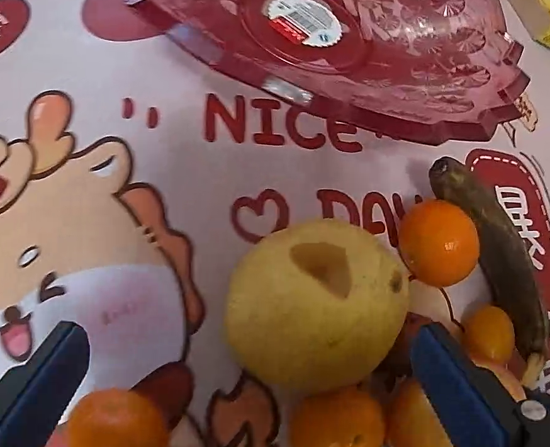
Input: What's the camera depth reading for the yellow pear near column 315, row 303?
Output: ~0.125 meters
Input: Identify the one closer to the camera: the spot at column 245, row 174 or the spot at column 308, row 444.
Output: the spot at column 308, row 444
Input: Guess how far the spot at column 486, row 158 is from the lens.
Output: ~0.257 meters
Input: Give me the depth of the spot at column 47, row 390.
Output: ~0.080 meters
